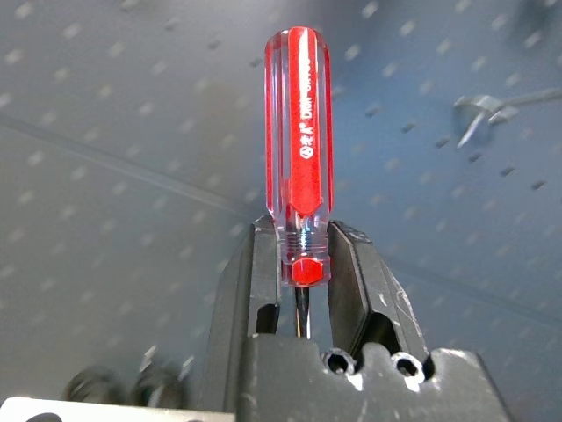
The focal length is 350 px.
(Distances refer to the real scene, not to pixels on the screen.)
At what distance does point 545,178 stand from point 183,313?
0.842ft

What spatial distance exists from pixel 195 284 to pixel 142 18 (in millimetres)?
166

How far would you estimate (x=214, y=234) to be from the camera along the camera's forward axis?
218 mm

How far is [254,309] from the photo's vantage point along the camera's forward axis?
3.04 inches

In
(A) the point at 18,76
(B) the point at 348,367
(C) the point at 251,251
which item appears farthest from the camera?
(A) the point at 18,76

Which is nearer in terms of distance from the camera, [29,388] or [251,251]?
[251,251]

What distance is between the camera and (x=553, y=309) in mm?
238

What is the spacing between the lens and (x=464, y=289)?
23.2 centimetres

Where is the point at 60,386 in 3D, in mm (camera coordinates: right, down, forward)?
(-149, 117, 234)

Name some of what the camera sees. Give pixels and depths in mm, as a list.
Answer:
- red-handled screwdriver [299,131]: 117 mm
- metal hook [491,106]: 227 mm

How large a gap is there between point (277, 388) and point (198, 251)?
17.2 centimetres

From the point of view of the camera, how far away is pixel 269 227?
0.11m

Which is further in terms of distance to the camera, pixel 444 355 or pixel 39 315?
pixel 39 315

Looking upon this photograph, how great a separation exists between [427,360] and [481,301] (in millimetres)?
203

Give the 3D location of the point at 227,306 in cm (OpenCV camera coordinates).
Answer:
(-1.2, 2.2, 8.2)

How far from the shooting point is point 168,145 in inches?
8.35

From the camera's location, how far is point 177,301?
8.83 inches

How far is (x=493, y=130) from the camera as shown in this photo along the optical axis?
228 mm
